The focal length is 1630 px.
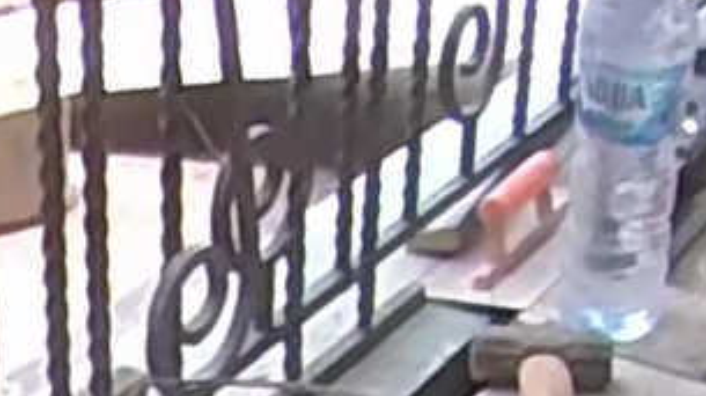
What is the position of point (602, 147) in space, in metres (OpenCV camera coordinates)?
(0.179, -0.037, 1.169)

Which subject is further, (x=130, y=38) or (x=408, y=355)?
(x=408, y=355)

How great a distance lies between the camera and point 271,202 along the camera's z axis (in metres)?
1.104

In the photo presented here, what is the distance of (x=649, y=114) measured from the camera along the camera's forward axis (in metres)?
1.155

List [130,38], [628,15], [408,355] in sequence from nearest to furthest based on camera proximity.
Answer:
[130,38] < [628,15] < [408,355]

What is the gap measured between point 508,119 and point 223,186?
1.604 feet

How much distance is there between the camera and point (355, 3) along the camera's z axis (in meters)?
1.150

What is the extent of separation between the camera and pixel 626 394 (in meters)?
1.172

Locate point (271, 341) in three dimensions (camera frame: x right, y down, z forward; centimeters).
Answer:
(-5.6, 10.0, 113.6)

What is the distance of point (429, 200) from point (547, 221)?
109mm

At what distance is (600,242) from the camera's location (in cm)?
118.3

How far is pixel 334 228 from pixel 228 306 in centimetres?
17.2

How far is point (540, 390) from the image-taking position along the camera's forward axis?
1139 millimetres

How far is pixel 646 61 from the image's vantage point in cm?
113.6

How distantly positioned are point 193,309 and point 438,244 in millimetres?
369

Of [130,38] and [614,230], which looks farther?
[614,230]

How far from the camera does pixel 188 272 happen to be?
40.45 inches

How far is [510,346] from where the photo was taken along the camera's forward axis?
1174 millimetres

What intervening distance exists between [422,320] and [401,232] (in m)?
0.082

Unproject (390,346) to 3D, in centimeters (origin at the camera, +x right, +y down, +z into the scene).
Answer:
(2.8, 11.4, 125.9)

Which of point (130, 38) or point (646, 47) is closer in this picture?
point (130, 38)

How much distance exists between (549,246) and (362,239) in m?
0.191

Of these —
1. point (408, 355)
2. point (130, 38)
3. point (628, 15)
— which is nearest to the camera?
point (130, 38)
